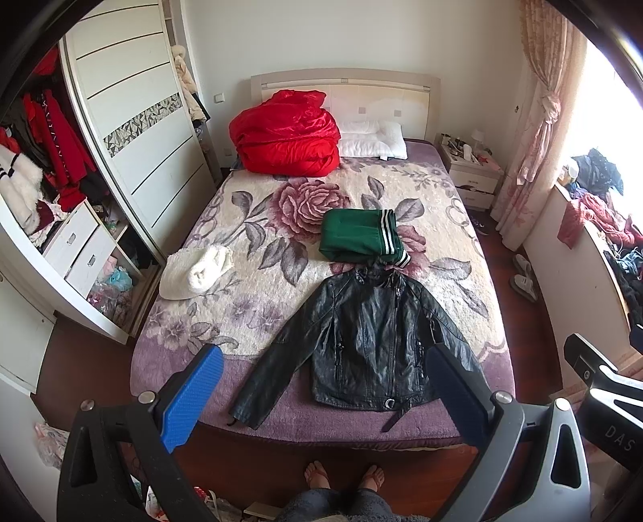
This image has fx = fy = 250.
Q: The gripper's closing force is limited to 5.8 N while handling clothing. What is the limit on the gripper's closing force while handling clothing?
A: The closing force is limited to 5.8 N.
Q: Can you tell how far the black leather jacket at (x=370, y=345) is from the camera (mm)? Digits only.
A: 846
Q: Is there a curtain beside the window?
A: Yes, there is.
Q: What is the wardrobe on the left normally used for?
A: Storing clothes
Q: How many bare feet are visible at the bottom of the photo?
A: Two
